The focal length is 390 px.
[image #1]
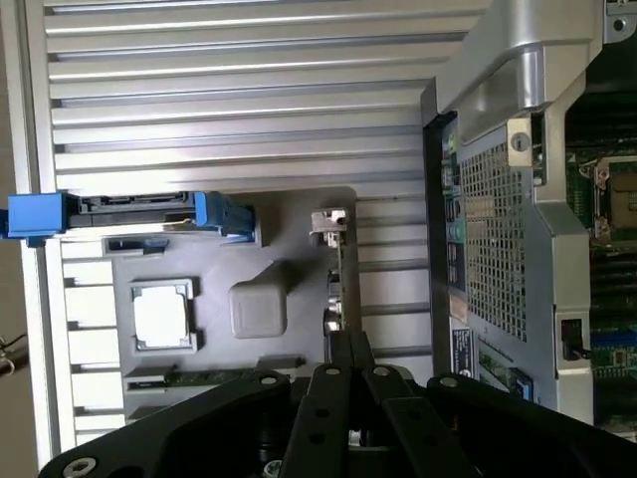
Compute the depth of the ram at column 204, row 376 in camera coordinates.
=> About 13.3 inches
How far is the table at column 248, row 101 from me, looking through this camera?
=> About 13.7 inches
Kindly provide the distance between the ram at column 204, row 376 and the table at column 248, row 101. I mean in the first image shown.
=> About 9.7 inches
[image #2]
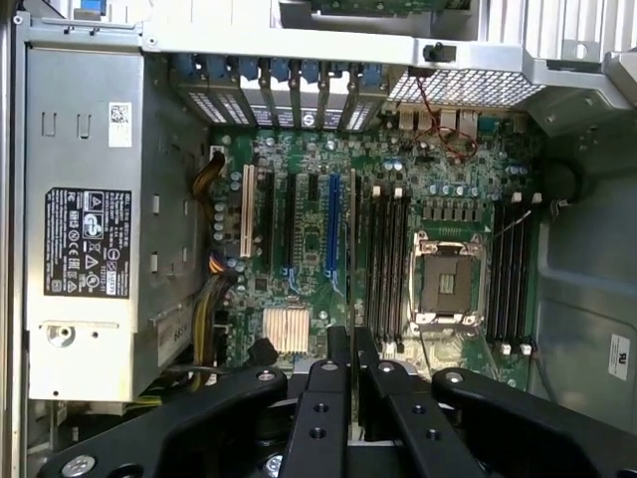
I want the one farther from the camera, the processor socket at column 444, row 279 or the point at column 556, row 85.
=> The processor socket at column 444, row 279
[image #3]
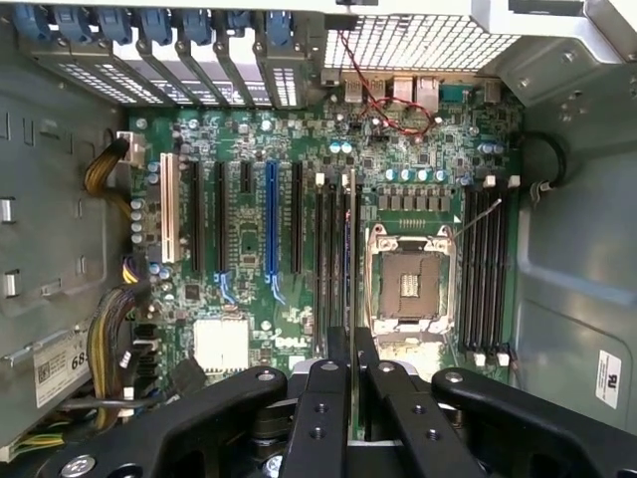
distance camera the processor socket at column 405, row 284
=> About 13.0 inches
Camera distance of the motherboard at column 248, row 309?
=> About 13.0 inches
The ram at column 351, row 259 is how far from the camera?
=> About 12.8 inches
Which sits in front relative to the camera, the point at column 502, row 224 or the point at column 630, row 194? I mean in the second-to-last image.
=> The point at column 630, row 194
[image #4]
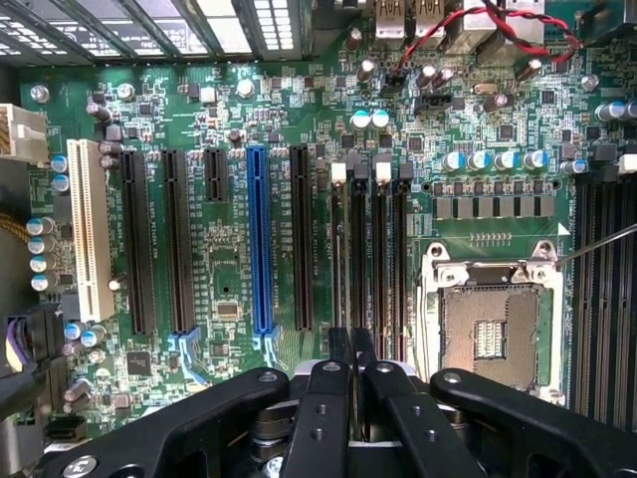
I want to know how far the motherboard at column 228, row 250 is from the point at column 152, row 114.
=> About 3.0 inches
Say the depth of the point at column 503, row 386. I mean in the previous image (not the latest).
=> About 4.0 inches
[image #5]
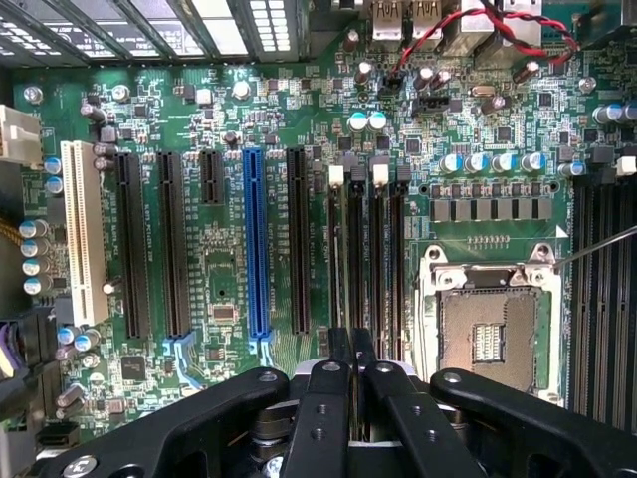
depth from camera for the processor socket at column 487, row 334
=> About 7.9 inches
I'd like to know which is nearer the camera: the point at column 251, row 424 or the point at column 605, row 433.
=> The point at column 605, row 433
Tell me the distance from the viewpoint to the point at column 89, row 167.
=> About 7.1 inches
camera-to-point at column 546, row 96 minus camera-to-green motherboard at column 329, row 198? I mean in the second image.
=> About -2.9 inches
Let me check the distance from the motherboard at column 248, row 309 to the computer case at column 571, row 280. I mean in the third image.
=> About 9.6 inches
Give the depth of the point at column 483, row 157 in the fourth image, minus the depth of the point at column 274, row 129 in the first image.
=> -6.3 inches
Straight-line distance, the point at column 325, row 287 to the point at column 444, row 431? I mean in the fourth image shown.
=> About 4.9 inches
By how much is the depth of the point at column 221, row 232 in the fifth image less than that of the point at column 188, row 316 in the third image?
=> 5.3 inches
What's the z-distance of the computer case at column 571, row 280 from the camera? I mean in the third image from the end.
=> About 10.4 inches
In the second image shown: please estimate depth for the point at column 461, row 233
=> About 15.2 inches
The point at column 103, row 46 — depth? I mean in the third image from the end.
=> About 8.0 inches
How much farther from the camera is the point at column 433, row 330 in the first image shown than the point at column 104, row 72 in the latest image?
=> 6.0 inches
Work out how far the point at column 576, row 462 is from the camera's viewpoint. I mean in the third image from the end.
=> About 3.0 inches
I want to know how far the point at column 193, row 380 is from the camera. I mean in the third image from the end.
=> About 11.2 inches
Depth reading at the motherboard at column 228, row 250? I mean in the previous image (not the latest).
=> About 7.8 inches
